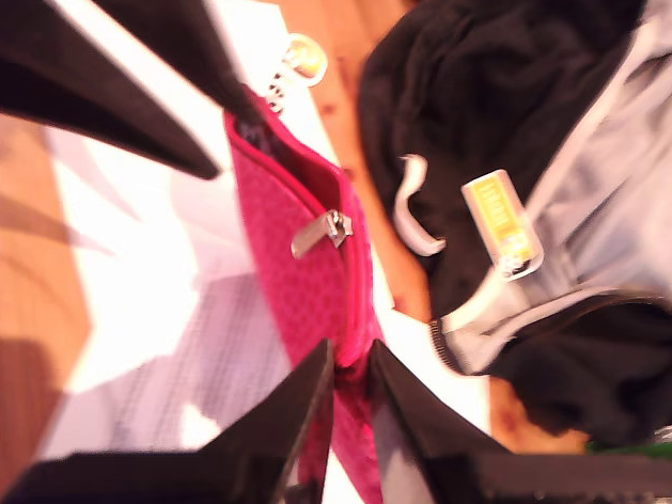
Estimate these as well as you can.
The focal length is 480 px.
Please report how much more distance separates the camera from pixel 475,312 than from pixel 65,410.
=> 6.7 inches
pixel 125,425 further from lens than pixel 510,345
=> no
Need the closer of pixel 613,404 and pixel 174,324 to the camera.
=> pixel 174,324
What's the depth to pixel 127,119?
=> 5.4 inches
